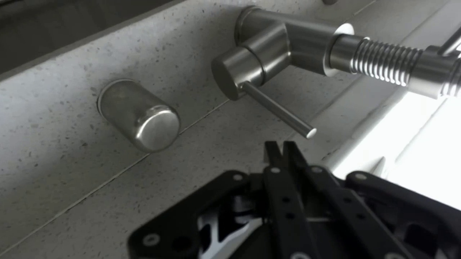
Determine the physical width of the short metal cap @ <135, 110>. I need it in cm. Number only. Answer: 3.9
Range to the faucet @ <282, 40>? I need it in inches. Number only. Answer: 9.7
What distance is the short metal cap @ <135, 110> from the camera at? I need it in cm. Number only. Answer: 20.2
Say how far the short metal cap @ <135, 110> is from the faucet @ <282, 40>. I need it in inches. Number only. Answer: 5.8
